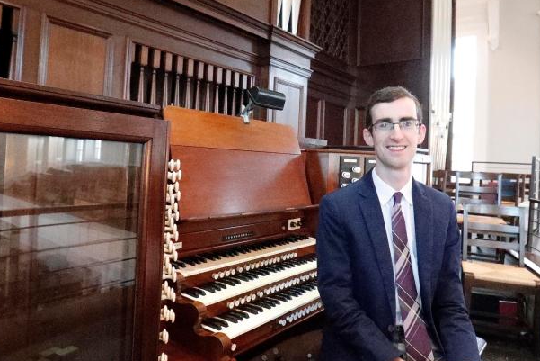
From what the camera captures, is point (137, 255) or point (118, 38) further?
point (118, 38)

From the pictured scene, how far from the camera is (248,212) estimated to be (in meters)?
2.09

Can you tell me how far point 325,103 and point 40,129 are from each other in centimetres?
356

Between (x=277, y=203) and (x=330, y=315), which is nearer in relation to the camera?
(x=330, y=315)

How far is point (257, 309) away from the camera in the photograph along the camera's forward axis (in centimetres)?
184

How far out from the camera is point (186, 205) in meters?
1.85

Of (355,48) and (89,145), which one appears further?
(355,48)

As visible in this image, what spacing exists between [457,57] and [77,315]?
9.79 meters

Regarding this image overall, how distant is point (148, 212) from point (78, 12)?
4.08 feet

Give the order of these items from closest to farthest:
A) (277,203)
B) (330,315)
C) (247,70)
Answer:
(330,315) < (277,203) < (247,70)

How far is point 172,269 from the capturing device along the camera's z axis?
1.46 m

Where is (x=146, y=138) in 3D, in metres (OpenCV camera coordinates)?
(-0.39, -0.13, 1.23)

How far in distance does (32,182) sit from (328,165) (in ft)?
6.07

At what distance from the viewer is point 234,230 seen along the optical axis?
2089 mm

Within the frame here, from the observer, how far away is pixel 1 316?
1.03m

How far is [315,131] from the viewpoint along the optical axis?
418 cm

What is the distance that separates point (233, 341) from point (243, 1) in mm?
2061

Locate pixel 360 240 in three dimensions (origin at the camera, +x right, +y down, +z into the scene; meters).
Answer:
(0.34, 0.22, 1.54)

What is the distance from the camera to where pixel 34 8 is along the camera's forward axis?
68.1 inches

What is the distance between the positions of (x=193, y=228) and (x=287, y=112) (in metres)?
1.49

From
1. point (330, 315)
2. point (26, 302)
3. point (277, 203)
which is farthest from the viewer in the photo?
point (277, 203)

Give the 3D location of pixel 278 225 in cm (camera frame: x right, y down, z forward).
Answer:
(5, 26, 239)

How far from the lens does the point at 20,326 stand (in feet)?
3.53
